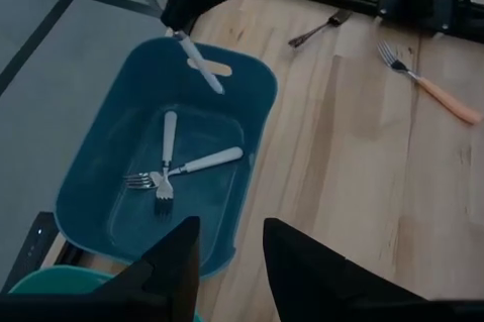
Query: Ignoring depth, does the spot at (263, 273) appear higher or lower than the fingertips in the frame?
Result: lower
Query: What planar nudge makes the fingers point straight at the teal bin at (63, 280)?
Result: 5.9 inches to the left and 5.6 inches down
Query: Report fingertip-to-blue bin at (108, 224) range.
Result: 13.6 inches
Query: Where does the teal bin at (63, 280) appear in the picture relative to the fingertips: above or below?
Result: below
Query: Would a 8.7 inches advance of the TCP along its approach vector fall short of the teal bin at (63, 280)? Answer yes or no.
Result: no
